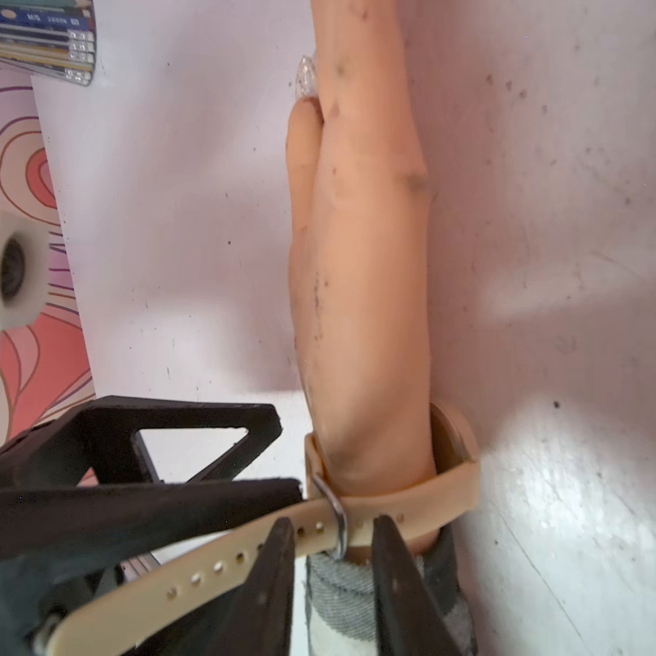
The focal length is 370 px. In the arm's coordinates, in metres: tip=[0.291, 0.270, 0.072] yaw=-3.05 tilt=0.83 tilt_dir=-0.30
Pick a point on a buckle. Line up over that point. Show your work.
Buckle: pixel (336, 504)
Spot straight below the gripper: (392, 502)
Offset right in the picture ≈ -0.010 m
Offset up in the picture ≈ 0.001 m
Picture right, in the arm's axes = (cos(yaw), sin(yaw)) = (cos(-3.05), sin(-3.05)) = (-0.996, -0.091)
Picture up, in the arm's axes = (-sin(yaw), cos(yaw)) = (0.091, -0.996)
Move = offset right * picture right + offset up * picture up = -0.010 * (-0.996, -0.091) + 0.001 * (0.091, -0.996) = (0.010, 0.000) m
Goal = tip + move = (0.291, 0.270) + (0.010, 0.000) = (0.301, 0.270) m
Length of the move = sqrt(0.010^2 + 0.000^2) = 0.010 m
Lined up already (within 0.02 m)? 0.010 < 0.02, so yes
